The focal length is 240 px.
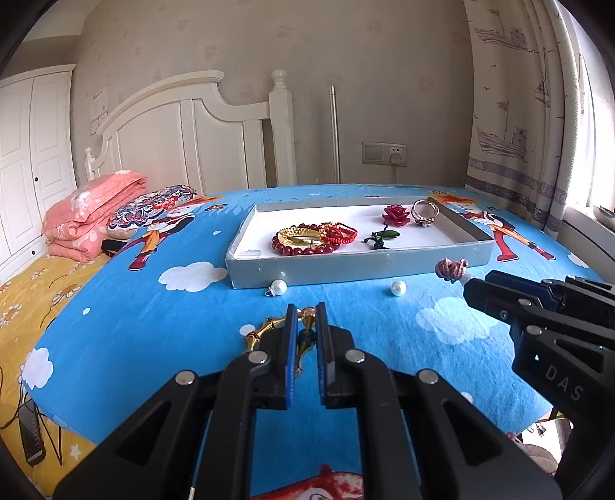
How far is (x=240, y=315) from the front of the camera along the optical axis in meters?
0.192

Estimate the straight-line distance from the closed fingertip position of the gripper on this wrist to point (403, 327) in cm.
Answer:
8.7

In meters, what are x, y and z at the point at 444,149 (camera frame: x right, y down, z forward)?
(0.553, -0.415, 0.768)

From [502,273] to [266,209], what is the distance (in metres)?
0.321

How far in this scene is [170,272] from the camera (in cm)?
25.9

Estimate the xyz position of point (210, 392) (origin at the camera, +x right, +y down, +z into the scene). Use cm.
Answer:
(-3.0, 4.3, 6.0)

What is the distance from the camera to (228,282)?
0.773 ft

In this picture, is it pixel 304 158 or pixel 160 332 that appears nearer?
pixel 160 332

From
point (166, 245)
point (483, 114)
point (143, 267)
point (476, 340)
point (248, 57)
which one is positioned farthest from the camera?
point (248, 57)

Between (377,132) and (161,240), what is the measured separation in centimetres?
82.1

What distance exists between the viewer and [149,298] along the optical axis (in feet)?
0.698

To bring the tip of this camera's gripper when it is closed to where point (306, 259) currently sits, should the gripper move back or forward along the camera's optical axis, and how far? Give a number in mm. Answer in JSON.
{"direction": "forward", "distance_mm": 79}

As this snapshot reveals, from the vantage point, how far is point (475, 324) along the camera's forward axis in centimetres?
15.5

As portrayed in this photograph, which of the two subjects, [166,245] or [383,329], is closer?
[383,329]

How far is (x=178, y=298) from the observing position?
0.701ft

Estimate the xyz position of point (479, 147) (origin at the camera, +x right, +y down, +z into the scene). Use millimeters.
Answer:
(530, -325, 533)

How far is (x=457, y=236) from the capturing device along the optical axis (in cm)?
28.3

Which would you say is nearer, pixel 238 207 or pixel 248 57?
pixel 238 207

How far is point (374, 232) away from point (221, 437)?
28.4 centimetres

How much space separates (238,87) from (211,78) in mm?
130

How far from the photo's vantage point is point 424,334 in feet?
0.517

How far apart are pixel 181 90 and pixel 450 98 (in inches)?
45.62

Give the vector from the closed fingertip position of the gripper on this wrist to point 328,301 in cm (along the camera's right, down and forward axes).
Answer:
(1.9, 0.7, 7.2)

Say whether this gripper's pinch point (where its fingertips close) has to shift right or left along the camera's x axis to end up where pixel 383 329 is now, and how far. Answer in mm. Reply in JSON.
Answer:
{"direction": "right", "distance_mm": 59}

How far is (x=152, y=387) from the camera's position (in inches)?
4.79

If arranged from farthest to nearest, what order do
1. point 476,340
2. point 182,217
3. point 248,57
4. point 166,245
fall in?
point 248,57
point 182,217
point 166,245
point 476,340

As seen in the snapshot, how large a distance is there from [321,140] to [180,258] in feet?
2.517
